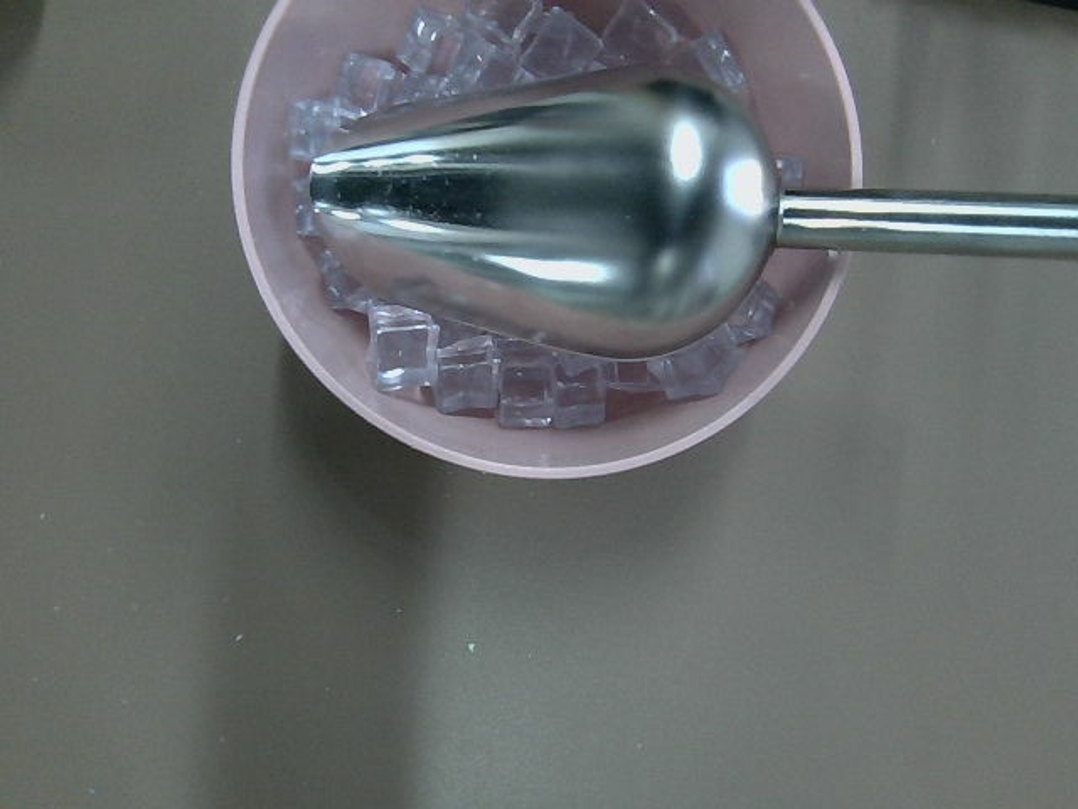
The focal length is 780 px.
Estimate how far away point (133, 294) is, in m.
0.335
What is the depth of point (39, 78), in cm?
33.6
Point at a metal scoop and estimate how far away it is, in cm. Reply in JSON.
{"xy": [600, 214], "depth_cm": 23.2}
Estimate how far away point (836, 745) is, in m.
0.343
